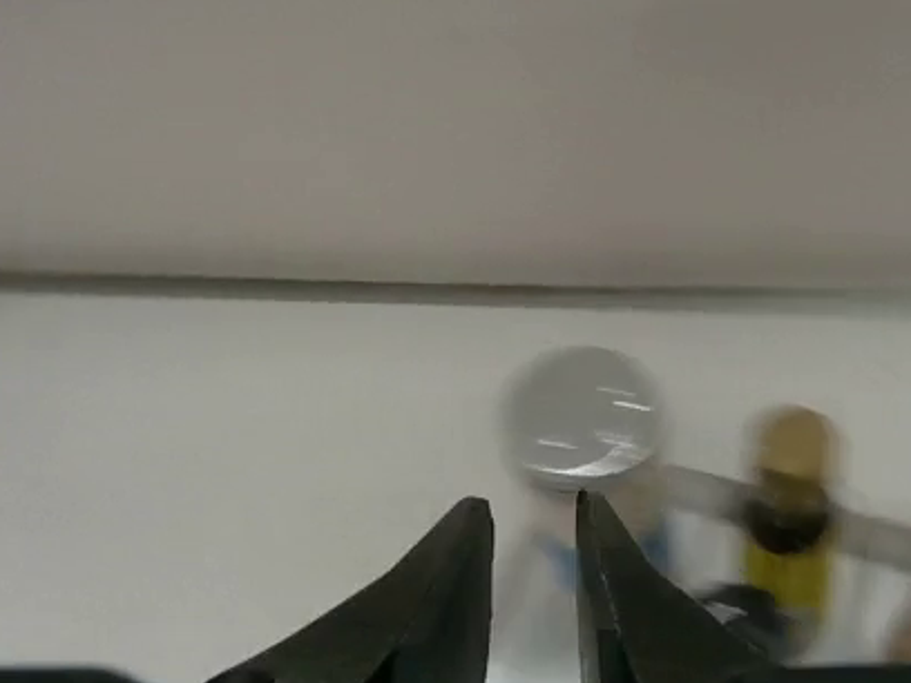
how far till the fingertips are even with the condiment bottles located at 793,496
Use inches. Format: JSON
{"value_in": 3.4}

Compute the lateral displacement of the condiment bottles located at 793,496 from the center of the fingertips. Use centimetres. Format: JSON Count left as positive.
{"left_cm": -8.4}

